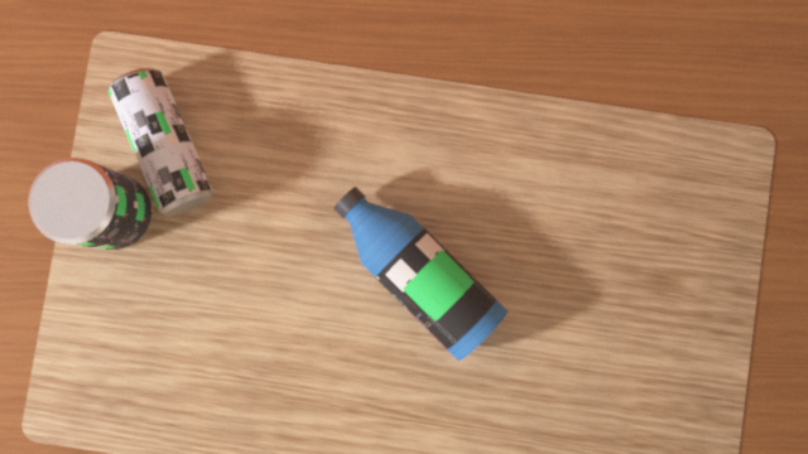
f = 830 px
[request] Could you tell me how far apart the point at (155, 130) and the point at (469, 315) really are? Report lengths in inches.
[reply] 13.1
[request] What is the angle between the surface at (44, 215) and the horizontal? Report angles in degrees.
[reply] 0
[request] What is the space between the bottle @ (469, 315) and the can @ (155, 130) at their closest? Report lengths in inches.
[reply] 4.6
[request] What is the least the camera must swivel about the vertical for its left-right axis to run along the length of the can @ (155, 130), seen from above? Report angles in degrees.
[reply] 66
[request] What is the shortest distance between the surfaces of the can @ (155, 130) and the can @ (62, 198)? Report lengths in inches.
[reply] 0.4
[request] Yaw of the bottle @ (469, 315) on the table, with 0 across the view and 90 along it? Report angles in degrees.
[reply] 45
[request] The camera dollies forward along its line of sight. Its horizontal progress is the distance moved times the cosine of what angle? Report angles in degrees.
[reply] 86
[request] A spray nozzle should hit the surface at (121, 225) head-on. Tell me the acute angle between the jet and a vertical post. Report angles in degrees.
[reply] 90
